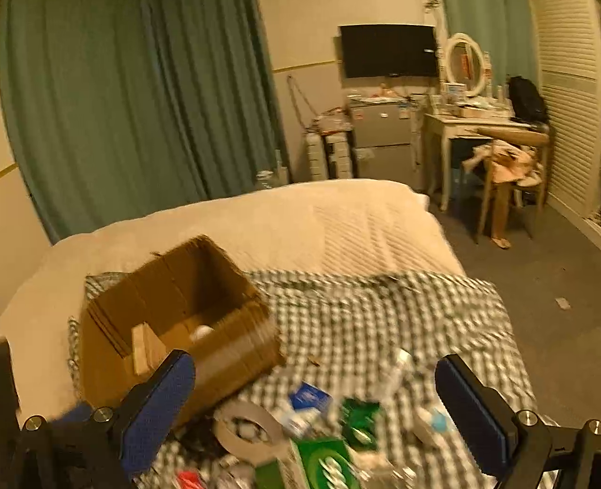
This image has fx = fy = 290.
Query: how far away is pixel [122, 104] from the camera in this shot
Result: 1.55 m.
Query: I need to know which of pixel [151, 302] and pixel [270, 206] is farther from the camera.
Result: Pixel [270, 206].
Query: Checking: how far is pixel [196, 190] from my camera right now?
Result: 2.52 m.
Query: Tell me how far it is between pixel [122, 104] and pixel [196, 190].
Result: 1.12 m.
Query: how far away is pixel [257, 32] from the camera in this shot
Result: 1.82 m.
Query: In terms of distance to the camera, which is greater: pixel [242, 326] or pixel [425, 188]?
Result: Pixel [425, 188].
Query: If you measured straight from pixel [151, 302] to pixel [242, 326] with a ruler, what would you get?
Result: 0.25 m.
